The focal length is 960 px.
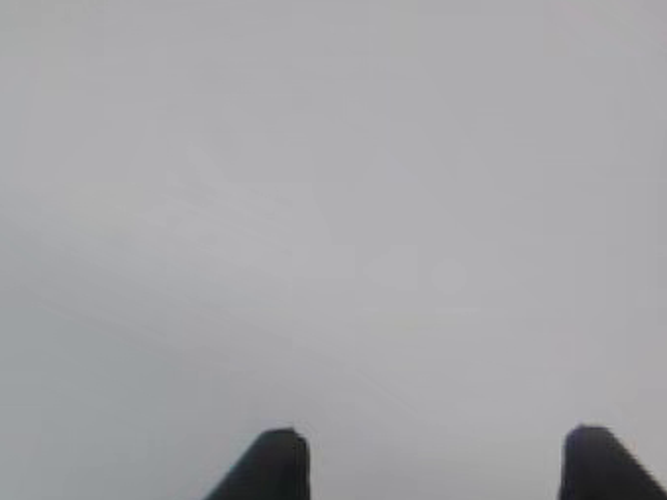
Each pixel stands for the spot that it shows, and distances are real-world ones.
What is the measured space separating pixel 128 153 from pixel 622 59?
0.696 feet

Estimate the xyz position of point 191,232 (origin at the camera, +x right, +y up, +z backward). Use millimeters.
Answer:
(-56, 7, -389)

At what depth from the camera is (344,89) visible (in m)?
0.397

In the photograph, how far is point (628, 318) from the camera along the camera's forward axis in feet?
1.345

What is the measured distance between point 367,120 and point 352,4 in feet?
0.158

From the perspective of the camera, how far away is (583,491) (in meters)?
0.102

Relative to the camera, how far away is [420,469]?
1.305 ft

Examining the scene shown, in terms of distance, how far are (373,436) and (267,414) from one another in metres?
0.044

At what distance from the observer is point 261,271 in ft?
1.285

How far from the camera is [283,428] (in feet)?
1.271

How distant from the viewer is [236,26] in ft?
1.289

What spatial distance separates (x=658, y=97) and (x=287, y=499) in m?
0.357

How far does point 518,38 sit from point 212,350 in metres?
0.182

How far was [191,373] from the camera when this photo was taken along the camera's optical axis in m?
0.387

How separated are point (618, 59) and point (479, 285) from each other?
117 millimetres

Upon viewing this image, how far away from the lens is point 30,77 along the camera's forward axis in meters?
0.383

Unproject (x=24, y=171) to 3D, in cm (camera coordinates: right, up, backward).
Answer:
(-11.7, 3.0, -38.2)

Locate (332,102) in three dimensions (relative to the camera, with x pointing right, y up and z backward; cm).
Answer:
(0.0, 6.0, -39.7)
